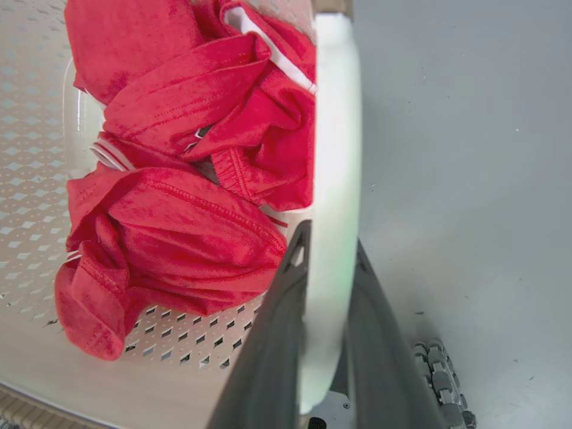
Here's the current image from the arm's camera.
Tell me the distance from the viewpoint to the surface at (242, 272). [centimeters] about 20.4 cm
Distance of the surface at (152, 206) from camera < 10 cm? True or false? false
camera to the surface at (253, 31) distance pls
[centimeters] about 18.6 cm
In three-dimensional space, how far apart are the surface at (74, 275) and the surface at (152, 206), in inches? about 2.3 in
